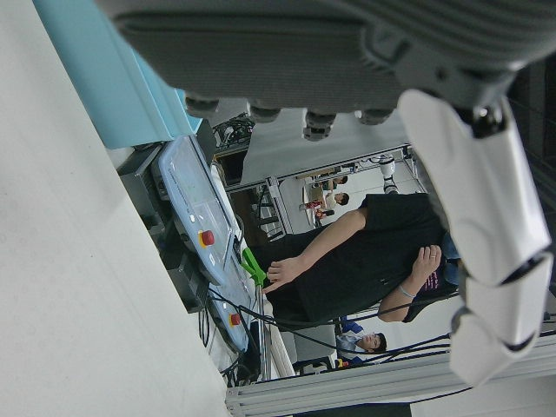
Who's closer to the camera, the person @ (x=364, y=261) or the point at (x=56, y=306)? The point at (x=56, y=306)
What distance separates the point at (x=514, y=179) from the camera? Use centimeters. 8.7 centimeters
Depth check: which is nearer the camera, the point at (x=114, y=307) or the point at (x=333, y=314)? The point at (x=114, y=307)
